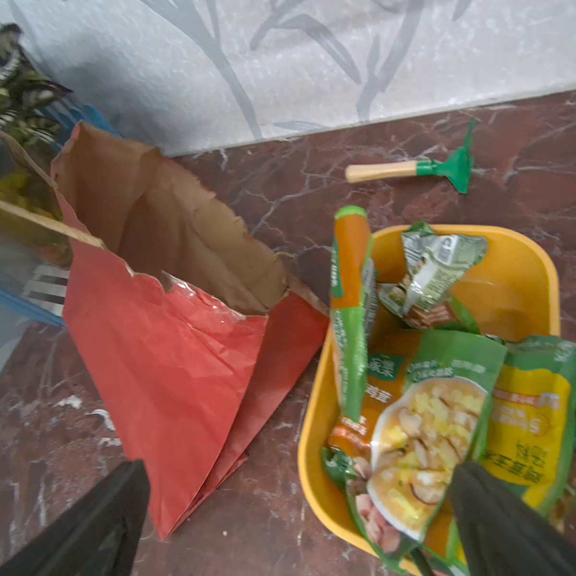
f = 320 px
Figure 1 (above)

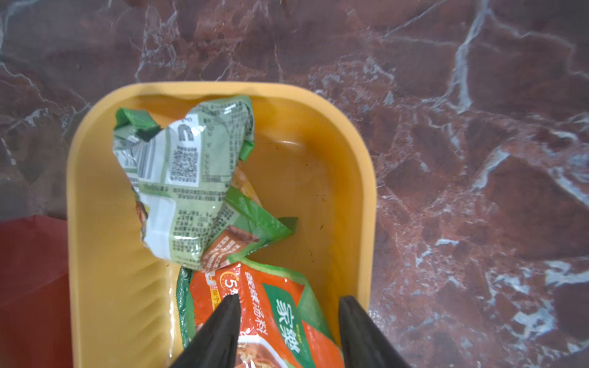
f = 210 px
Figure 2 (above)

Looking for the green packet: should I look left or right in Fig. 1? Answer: right
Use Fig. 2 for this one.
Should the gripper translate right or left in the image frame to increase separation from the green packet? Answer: right
